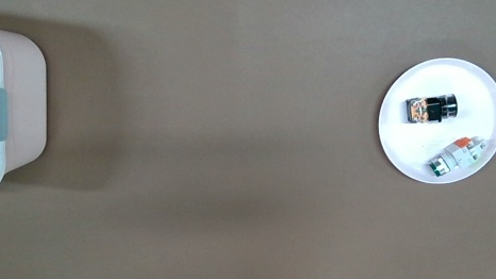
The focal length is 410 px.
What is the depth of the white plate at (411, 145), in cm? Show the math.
Real size ≈ 18.0 cm
Edges: (442, 59), (442, 182)
Apparent size = 182 - 59 = 123 px
Depth = focal length × real size / apparent size = 410 × 18.0 / 123 = 60.0 cm
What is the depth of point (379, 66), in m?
0.603
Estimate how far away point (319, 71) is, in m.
0.608
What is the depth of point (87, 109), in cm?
63.5
